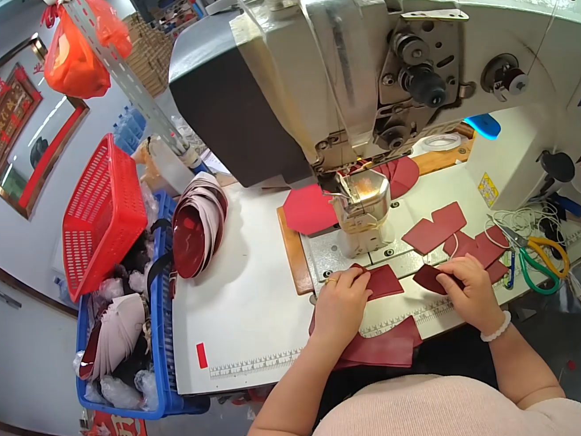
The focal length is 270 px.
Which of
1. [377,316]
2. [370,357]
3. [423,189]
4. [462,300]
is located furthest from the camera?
[423,189]

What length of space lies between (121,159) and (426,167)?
0.738 m

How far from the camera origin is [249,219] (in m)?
0.623

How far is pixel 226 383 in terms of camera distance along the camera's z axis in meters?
0.426

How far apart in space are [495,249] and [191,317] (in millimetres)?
615

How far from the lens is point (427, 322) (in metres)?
0.366

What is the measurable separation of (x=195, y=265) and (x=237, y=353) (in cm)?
21.1

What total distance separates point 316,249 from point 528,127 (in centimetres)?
40.4

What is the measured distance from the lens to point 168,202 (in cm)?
69.8

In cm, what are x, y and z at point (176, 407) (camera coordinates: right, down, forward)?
(-25.2, 37.5, 42.0)

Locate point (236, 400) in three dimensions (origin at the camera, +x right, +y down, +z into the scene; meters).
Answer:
(-0.254, 0.736, 0.919)

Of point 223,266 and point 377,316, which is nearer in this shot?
point 377,316

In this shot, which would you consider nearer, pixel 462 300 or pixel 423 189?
pixel 462 300

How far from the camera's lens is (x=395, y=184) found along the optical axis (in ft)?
1.495

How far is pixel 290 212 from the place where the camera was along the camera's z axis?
1.732ft

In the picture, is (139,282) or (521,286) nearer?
(521,286)

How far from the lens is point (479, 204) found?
0.422m

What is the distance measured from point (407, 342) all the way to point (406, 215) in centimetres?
22.7

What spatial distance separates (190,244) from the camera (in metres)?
0.637

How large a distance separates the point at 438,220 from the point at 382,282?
156 millimetres

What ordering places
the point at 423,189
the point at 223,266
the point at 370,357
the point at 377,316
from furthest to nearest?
the point at 223,266 → the point at 423,189 → the point at 377,316 → the point at 370,357

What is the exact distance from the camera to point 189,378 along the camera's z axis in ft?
1.490

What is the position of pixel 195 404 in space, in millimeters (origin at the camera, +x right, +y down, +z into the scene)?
(-238, 415, 488)
